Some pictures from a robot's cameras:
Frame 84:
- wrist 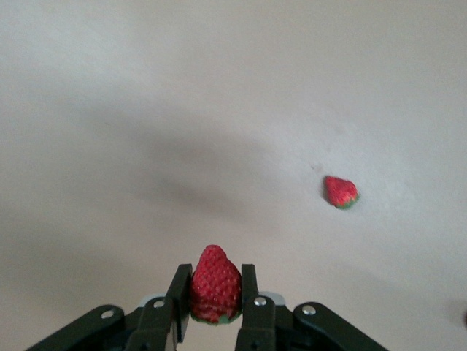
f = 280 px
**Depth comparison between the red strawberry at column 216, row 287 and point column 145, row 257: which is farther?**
point column 145, row 257

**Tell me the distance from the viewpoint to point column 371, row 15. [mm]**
295 mm

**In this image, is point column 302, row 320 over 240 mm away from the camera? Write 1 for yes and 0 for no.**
0

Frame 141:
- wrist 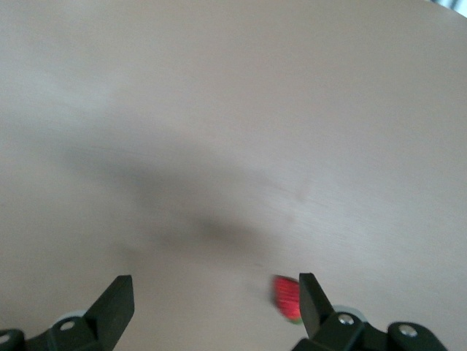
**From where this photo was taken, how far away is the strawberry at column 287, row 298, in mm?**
231 mm

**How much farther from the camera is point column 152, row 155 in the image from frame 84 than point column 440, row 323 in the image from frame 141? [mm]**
87 mm

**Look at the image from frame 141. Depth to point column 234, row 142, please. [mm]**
255 mm

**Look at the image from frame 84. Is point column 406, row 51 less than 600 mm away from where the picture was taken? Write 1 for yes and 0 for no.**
1

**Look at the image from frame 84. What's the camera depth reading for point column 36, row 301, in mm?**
363 mm

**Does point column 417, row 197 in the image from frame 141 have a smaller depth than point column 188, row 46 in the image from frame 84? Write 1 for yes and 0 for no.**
1

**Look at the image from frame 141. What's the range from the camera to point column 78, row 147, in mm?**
259 mm

